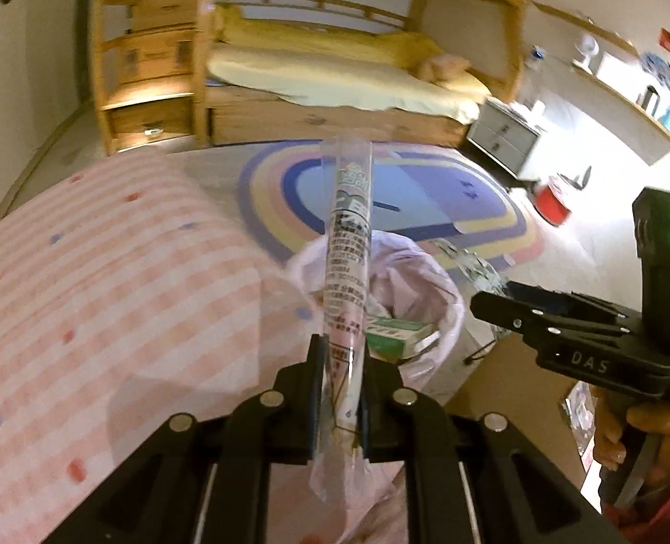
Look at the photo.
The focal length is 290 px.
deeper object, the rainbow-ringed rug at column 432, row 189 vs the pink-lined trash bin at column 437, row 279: The rainbow-ringed rug.
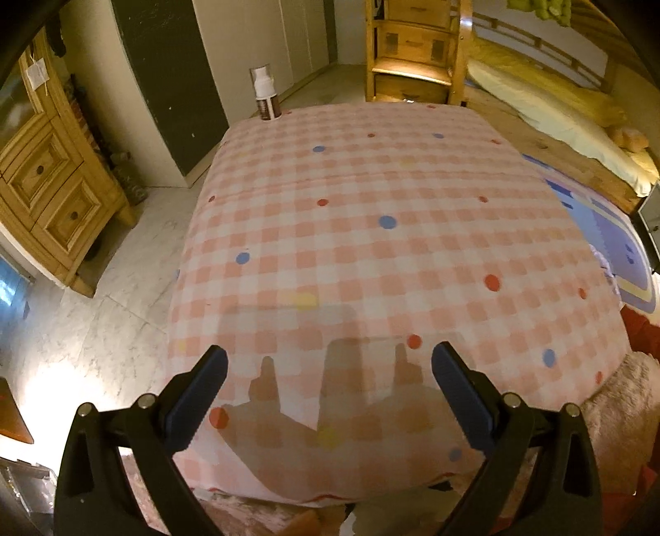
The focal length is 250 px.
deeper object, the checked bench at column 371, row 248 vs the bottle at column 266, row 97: The bottle.
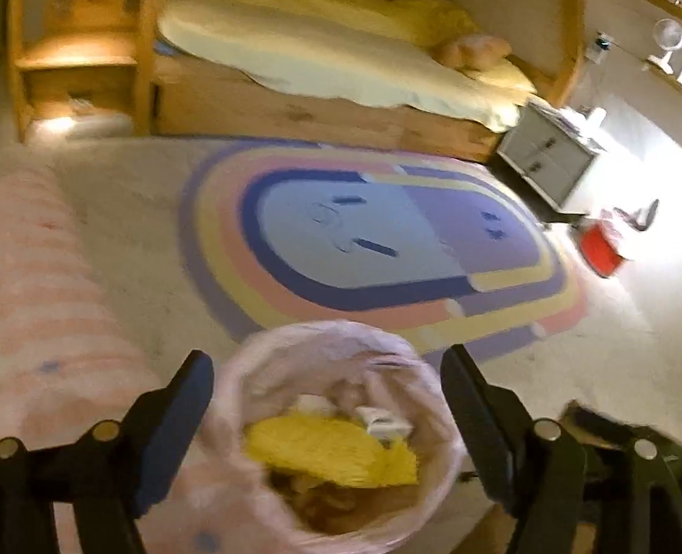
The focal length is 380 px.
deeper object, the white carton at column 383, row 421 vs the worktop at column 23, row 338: The white carton.
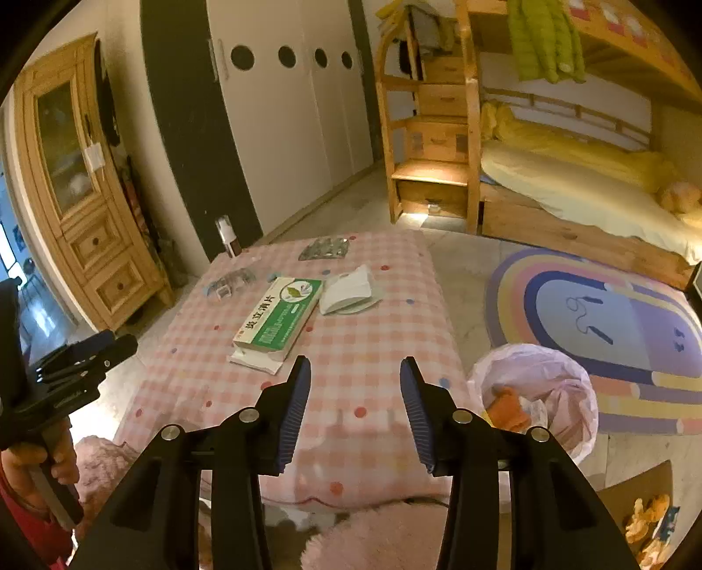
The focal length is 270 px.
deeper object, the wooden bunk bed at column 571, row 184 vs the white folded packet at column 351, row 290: The wooden bunk bed.
